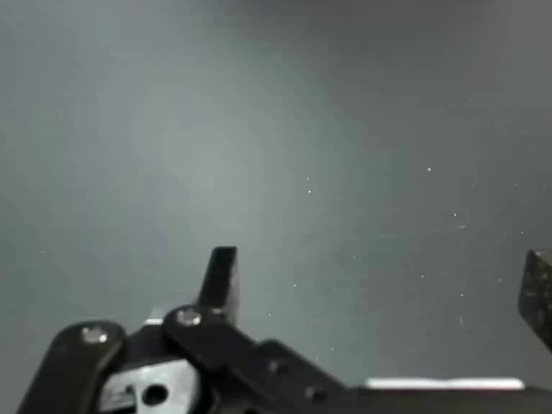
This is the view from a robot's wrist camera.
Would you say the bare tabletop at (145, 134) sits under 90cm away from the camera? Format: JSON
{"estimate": true}
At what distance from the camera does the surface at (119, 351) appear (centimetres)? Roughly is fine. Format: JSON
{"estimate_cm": 10}
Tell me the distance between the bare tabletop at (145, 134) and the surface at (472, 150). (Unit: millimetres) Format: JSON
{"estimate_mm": 313}
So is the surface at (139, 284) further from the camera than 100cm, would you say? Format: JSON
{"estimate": false}
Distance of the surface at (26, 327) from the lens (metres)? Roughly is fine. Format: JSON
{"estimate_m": 0.47}
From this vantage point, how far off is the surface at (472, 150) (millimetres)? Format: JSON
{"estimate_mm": 520}
